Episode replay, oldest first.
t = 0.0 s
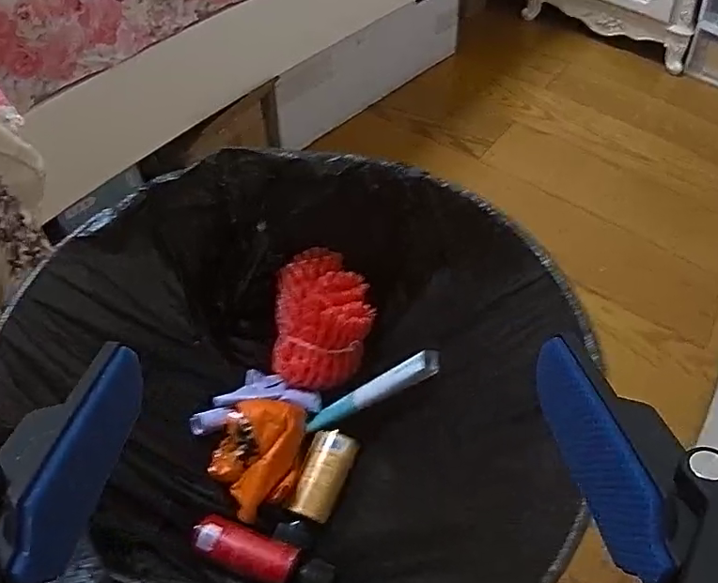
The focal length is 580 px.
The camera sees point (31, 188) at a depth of 46.2cm.
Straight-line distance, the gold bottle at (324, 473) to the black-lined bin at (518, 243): 15.0cm.
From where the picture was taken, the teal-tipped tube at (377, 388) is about 29.4cm away.
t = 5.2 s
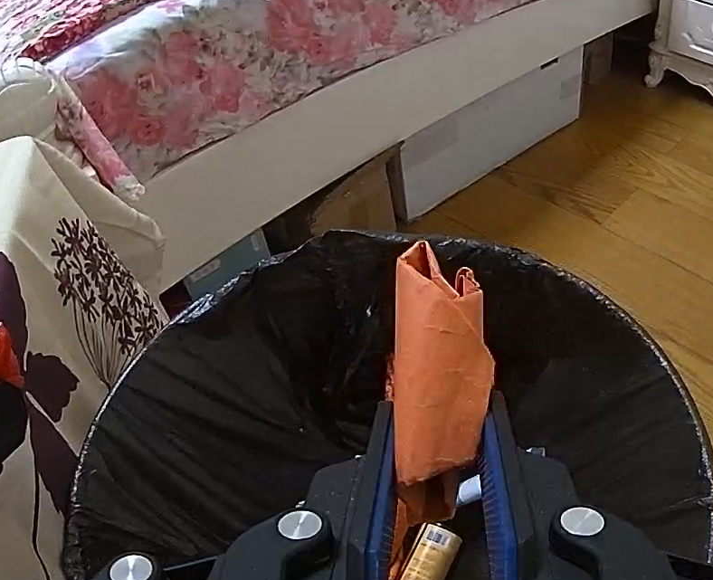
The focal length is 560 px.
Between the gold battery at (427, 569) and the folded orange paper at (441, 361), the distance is 18.2cm.
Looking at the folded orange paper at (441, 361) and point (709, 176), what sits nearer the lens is the folded orange paper at (441, 361).
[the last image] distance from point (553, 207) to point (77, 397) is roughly 107.7cm
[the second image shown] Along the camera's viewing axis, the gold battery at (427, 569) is 24.5cm out.
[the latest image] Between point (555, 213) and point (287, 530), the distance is 115.9cm.
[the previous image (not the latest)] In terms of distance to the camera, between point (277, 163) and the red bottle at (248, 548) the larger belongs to point (277, 163).
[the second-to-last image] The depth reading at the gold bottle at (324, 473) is 28.8cm.
